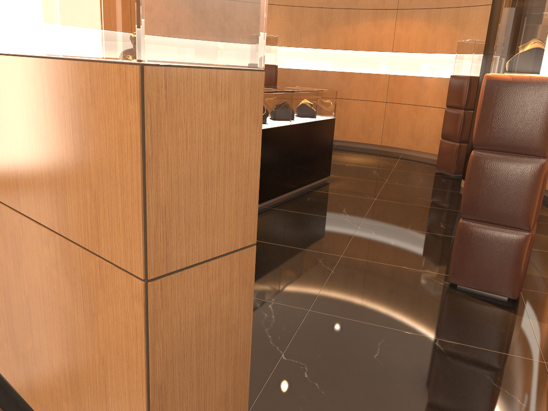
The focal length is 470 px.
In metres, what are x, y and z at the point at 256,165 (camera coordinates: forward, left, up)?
(1.38, 0.05, 0.12)

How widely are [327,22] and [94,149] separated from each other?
8732mm

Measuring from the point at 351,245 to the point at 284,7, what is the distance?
6446mm

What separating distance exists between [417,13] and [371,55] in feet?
3.54

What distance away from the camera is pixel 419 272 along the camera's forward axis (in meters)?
3.67

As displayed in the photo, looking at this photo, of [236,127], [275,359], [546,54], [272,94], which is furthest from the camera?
[272,94]

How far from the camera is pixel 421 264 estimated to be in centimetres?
384

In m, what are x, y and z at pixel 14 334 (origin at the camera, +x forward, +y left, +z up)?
(1.87, 1.02, -0.51)

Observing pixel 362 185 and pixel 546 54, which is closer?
pixel 546 54

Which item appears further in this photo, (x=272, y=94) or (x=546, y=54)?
(x=272, y=94)

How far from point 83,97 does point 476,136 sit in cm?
265

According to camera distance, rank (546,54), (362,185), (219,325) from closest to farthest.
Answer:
(219,325) → (546,54) → (362,185)

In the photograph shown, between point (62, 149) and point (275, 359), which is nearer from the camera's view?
point (62, 149)

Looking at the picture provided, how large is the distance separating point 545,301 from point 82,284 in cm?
315

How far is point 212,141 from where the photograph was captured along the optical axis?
4.03 ft

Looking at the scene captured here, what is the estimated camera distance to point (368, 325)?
2857mm

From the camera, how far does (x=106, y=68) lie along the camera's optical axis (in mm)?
1112

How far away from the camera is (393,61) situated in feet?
29.2

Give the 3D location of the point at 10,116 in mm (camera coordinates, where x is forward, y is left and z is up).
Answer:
(1523, 846, 286)

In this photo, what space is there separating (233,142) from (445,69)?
7967 mm

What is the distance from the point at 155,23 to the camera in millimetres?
1033

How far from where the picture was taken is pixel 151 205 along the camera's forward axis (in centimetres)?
113

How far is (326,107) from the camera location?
20.0 ft
